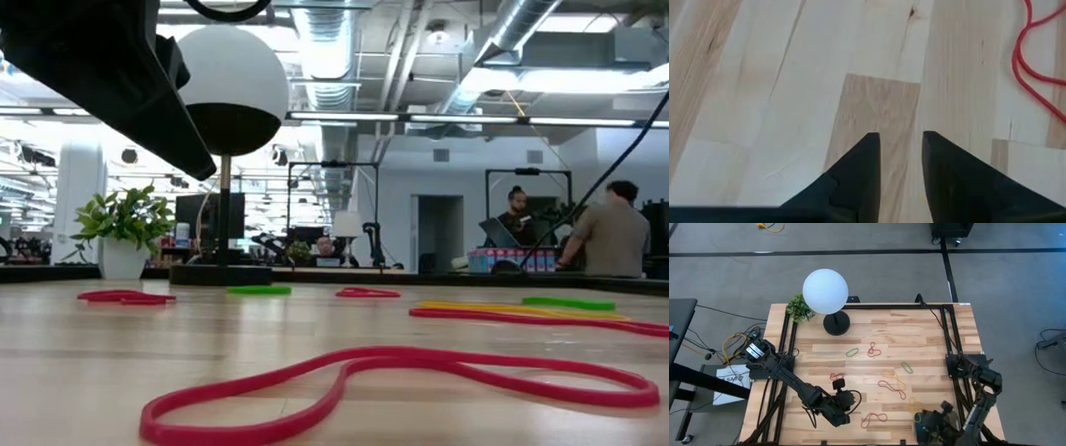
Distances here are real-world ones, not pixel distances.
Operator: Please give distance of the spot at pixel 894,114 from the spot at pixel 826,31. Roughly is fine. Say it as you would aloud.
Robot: seven centimetres
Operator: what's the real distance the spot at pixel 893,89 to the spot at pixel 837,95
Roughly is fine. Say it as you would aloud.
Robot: three centimetres
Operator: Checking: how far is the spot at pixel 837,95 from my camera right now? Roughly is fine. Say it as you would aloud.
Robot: twenty centimetres
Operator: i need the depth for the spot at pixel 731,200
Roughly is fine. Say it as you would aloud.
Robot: nineteen centimetres
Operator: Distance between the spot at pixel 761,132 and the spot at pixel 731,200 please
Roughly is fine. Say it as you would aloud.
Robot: four centimetres
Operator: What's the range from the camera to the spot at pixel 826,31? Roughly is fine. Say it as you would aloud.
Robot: twenty-one centimetres
